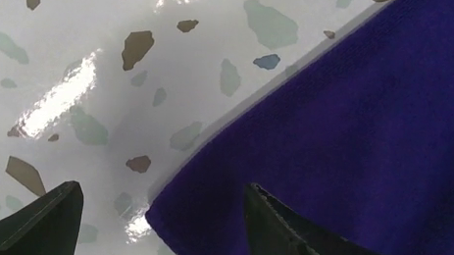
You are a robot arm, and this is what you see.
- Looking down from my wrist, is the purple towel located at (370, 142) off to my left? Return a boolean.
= false
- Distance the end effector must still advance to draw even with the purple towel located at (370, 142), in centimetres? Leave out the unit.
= 2.5
